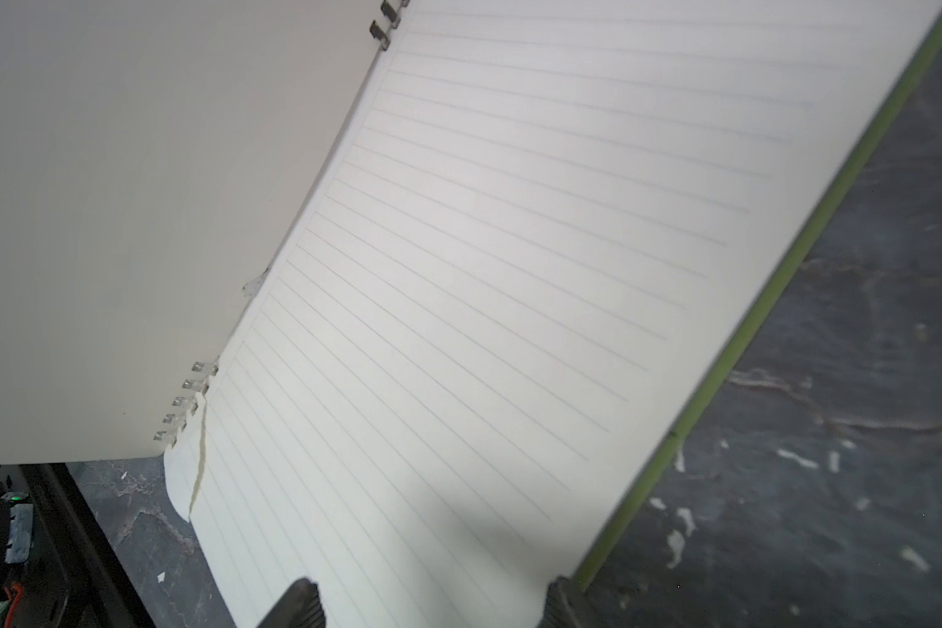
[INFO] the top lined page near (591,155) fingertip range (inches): 4.7
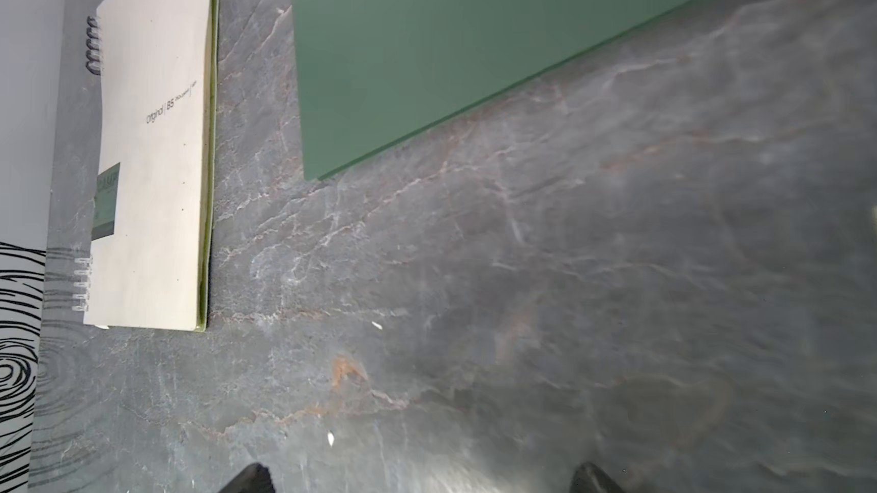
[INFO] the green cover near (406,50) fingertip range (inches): 5.7
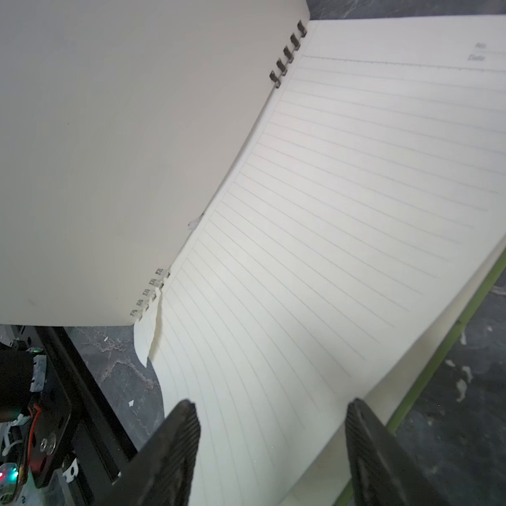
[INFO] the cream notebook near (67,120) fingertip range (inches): 6.1
